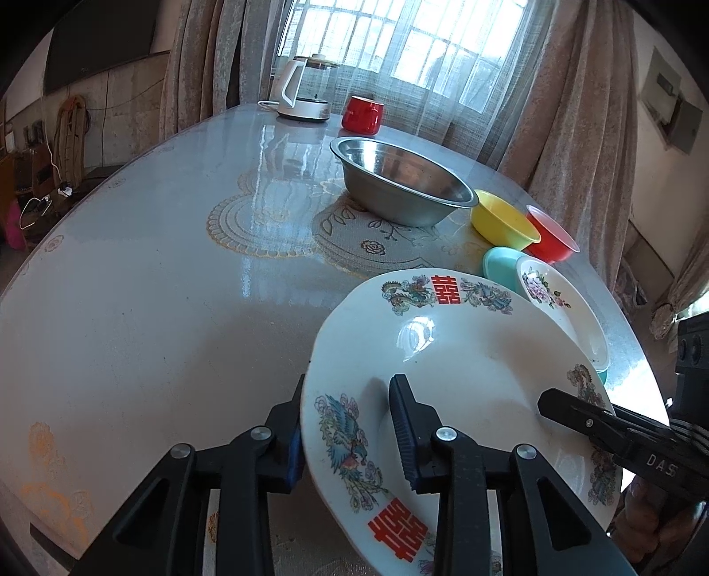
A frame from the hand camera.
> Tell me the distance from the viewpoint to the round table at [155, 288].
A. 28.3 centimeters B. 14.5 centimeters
B
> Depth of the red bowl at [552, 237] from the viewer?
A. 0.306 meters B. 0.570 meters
A
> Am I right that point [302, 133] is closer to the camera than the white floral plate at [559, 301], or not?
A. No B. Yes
A
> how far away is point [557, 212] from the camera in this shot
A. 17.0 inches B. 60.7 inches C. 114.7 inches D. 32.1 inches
D
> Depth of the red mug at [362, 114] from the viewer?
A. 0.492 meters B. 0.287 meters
A
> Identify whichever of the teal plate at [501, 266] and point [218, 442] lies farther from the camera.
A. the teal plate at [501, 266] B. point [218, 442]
A
